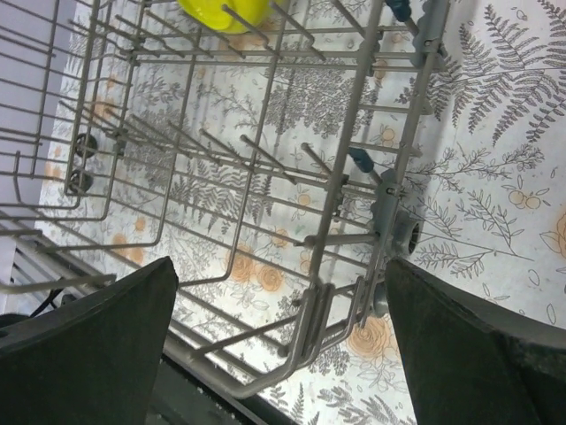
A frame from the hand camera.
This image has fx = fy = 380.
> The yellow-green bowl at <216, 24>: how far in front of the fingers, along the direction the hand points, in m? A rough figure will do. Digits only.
0.27
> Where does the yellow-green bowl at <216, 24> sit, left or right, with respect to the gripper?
left
